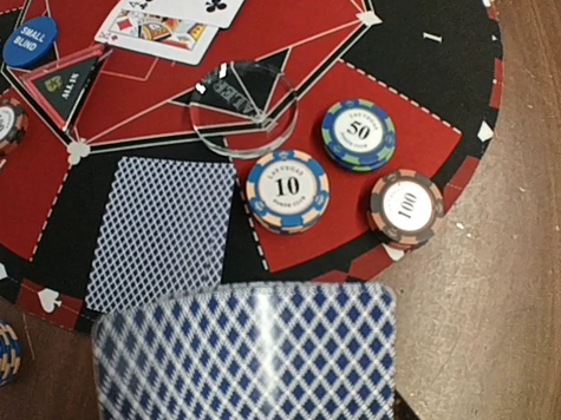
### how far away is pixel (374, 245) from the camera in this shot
19.8 cm.

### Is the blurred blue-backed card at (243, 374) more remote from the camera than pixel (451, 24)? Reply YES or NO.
NO.

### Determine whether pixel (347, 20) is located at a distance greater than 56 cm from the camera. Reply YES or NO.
NO.

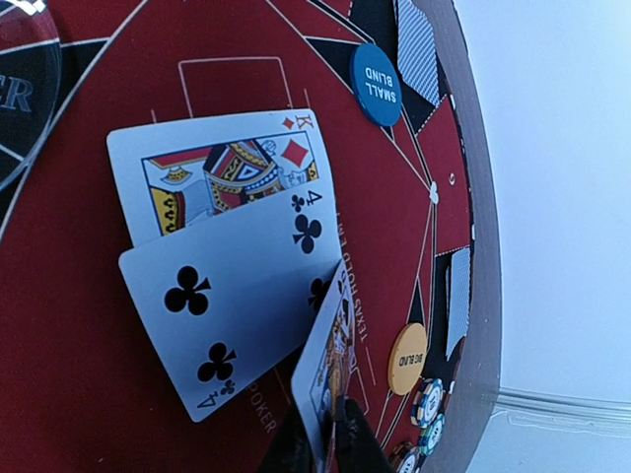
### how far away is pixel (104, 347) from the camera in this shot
7.5 cm.

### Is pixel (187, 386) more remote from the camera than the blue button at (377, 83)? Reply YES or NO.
NO.

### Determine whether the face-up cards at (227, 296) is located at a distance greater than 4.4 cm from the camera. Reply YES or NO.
YES.

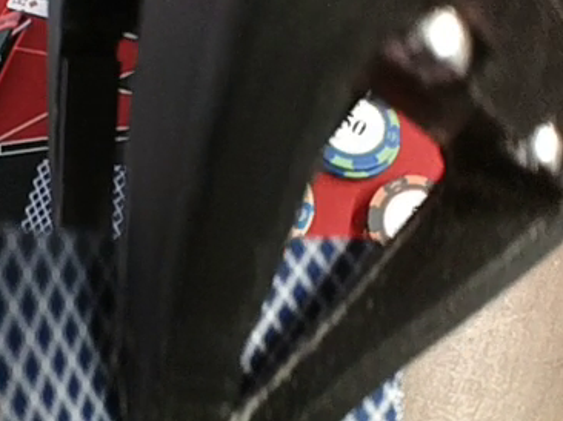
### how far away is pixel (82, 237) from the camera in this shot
5.8 cm.

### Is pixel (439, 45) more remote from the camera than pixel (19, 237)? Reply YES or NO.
NO.

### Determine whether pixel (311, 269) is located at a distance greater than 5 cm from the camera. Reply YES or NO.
YES.

